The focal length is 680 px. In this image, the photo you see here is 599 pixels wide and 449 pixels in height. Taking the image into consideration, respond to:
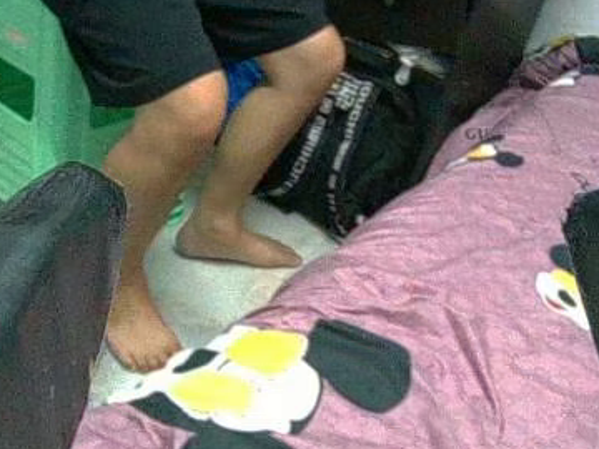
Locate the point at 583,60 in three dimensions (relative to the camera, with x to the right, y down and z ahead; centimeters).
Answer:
(56.6, -32.7, 133.3)

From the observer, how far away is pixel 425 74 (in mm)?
1270

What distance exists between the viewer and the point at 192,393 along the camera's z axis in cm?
54.3

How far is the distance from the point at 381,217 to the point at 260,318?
241 millimetres

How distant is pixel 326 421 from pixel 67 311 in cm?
50.2

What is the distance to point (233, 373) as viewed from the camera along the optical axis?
0.57 m

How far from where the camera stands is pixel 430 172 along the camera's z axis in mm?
1346

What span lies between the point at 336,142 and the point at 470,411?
2.727 feet

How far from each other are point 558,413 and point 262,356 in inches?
10.25

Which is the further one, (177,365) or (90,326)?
(177,365)

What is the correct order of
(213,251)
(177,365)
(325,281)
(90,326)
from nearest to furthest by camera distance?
1. (90,326)
2. (177,365)
3. (325,281)
4. (213,251)

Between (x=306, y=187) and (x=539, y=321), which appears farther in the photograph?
(x=306, y=187)

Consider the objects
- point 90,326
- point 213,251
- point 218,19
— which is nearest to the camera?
point 90,326

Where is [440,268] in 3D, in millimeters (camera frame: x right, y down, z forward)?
(152, 46, 741)

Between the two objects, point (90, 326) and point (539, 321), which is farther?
point (539, 321)

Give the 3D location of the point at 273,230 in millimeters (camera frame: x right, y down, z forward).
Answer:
(-54, 10, 1419)

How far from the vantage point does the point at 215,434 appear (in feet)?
1.66

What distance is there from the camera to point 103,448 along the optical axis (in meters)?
0.49

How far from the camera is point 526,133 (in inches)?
41.47

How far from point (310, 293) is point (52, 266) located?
62.3 centimetres

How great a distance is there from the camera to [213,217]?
4.041ft

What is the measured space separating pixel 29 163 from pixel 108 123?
0.480ft

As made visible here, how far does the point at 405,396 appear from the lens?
0.59 m
